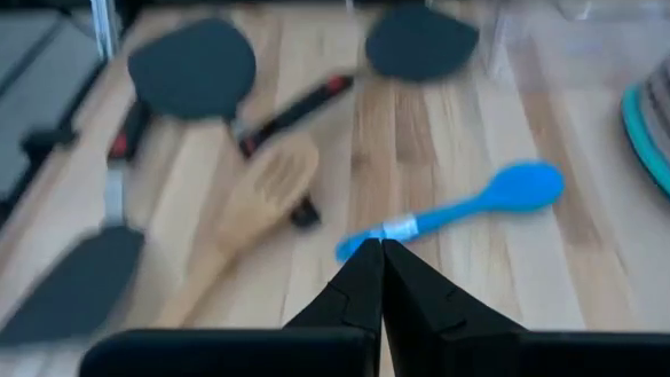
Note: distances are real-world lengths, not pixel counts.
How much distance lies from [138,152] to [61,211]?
0.086 meters

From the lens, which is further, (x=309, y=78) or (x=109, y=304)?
(x=309, y=78)

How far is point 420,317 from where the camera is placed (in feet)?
0.207

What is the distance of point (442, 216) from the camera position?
30.1 cm

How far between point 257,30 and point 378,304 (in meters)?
0.499

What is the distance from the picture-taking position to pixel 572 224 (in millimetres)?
297

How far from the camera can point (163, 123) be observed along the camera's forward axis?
1.349 ft

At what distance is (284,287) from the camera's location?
0.964ft

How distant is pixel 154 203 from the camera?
0.351m

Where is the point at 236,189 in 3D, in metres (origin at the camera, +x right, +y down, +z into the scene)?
(-0.084, 0.001, 0.324)

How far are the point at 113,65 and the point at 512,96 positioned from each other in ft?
1.575

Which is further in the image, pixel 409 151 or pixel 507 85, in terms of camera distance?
pixel 507 85

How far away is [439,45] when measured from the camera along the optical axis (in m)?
0.414

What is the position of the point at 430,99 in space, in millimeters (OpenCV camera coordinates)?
(101, -95, 394)

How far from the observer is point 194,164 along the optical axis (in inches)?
14.72

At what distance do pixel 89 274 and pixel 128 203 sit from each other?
8.1cm

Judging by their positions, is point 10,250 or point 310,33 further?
point 310,33

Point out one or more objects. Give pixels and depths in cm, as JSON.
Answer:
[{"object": "blue spoon", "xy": [462, 210], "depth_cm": 30.2}]
